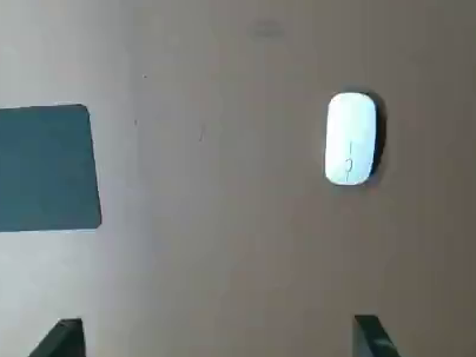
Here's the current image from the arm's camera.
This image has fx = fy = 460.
sideways move to the mouse ... Right: 0.130 m.
the mouse vertical offset from gripper line, end-effector frame ... Up: 0.035 m.
the mouse ahead of fingertips along the approach axis ... 0.394 m.
